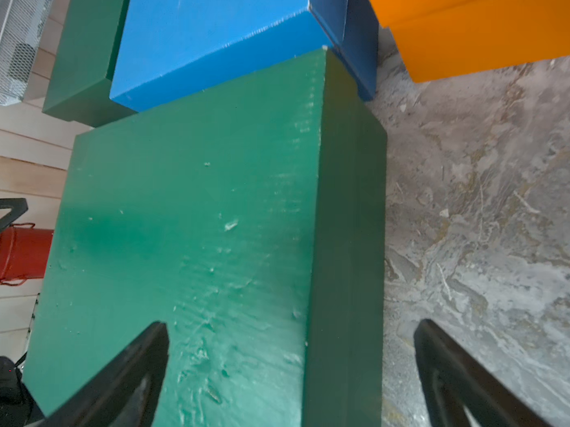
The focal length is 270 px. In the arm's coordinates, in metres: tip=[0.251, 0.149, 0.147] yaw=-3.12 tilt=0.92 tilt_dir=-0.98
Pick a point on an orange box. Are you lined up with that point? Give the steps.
Orange box: pixel (478, 7)
Going straight down, the gripper lands at: (403, 299)
Gap right in the picture ≈ 0.072 m
Gap up in the picture ≈ 0.146 m
Picture right, in the arm's axes = (cos(yaw), sin(yaw)) = (cos(-3.12), sin(-3.12)) = (-1.000, -0.022)
Picture up, in the arm's axes = (-sin(yaw), cos(yaw)) = (0.022, -1.000)
Move = gap right × picture right + gap up × picture up = 0.072 × (-1.000, -0.022) + 0.146 × (0.022, -1.000) = (-0.069, -0.148) m
Goal = tip + move = (0.251, 0.149) + (-0.069, -0.148) = (0.182, 0.001) m
Distance to move = √((-0.069)² + (-0.148)²) = 0.163 m
Lined up (within 0.02 m)? 0.163 ≥ 0.02, so no
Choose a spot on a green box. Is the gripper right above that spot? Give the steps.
Green box: pixel (220, 233)
Going straight down, the gripper lands at: (403, 299)
Gap right in the picture ≈ -0.068 m
Gap up in the picture ≈ 0.038 m
Picture right, in the arm's axes = (cos(yaw), sin(yaw)) = (cos(-3.12), sin(-3.12)) = (-1.000, -0.022)
Picture up, in the arm's axes = (-sin(yaw), cos(yaw)) = (0.022, -1.000)
Move = gap right × picture right + gap up × picture up = -0.068 × (-1.000, -0.022) + 0.038 × (0.022, -1.000) = (0.069, -0.037) m
Goal = tip + move = (0.251, 0.149) + (0.069, -0.037) = (0.320, 0.112) m
Distance to move = √(0.069² + (-0.037)²) = 0.078 m
Lined up (within 0.02 m)? 0.078 ≥ 0.02, so no
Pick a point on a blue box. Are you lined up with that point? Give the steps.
Blue box: pixel (234, 6)
Going straight down, the gripper lands at: (403, 299)
Gap right in the picture ≈ -0.070 m
Gap up in the picture ≈ 0.192 m
Picture right, in the arm's axes = (cos(yaw), sin(yaw)) = (cos(-3.12), sin(-3.12)) = (-1.000, -0.022)
Picture up, in the arm's axes = (-sin(yaw), cos(yaw)) = (0.022, -1.000)
Move = gap right × picture right + gap up × picture up = -0.070 × (-1.000, -0.022) + 0.192 × (0.022, -1.000) = (0.074, -0.190) m
Goal = tip + move = (0.251, 0.149) + (0.074, -0.190) = (0.325, -0.041) m
Distance to move = √(0.074² + (-0.190)²) = 0.204 m
Lined up (within 0.02 m)? 0.204 ≥ 0.02, so no
